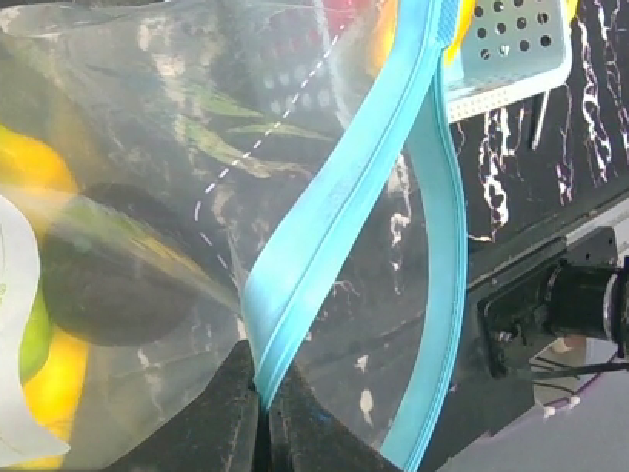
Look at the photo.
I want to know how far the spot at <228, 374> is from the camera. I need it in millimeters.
Its depth is about 117 mm.
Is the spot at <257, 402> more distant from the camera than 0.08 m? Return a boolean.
True
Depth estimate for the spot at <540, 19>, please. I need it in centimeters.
46.0 cm, roughly.
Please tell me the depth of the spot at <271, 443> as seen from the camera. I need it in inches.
3.8 in or so.
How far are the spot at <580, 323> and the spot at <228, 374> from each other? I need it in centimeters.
About 49.9 cm apart.
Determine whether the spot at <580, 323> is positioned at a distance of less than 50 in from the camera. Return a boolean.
True
